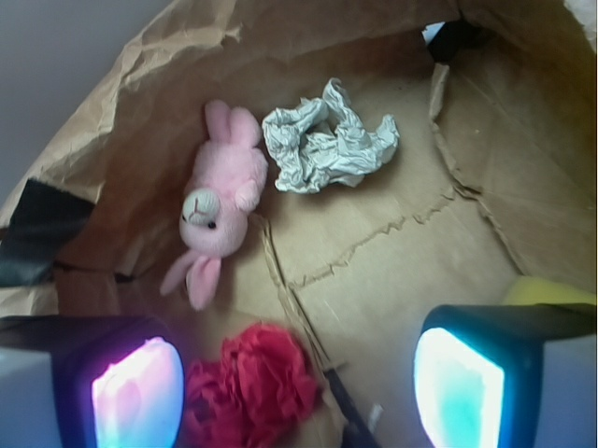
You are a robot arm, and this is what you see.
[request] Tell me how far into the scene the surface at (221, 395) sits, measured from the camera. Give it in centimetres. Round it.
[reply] 13
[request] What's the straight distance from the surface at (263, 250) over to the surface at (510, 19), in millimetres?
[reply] 162
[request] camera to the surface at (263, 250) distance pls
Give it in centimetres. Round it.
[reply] 18
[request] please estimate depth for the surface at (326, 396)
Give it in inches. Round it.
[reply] 5
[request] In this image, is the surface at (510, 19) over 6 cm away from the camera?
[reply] Yes
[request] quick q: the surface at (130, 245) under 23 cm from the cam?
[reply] Yes
